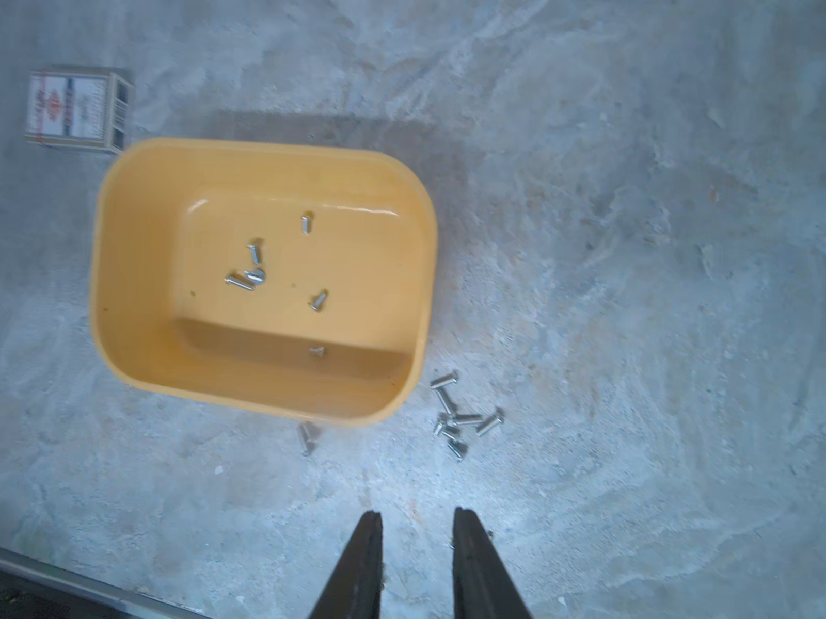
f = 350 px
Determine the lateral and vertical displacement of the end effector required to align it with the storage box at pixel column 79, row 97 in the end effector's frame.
Left: 308 mm and up: 122 mm
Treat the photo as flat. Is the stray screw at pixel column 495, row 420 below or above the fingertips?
Above
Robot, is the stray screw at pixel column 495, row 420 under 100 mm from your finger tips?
No
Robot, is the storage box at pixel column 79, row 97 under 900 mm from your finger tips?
Yes
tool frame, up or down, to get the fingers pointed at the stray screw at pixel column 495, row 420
Down
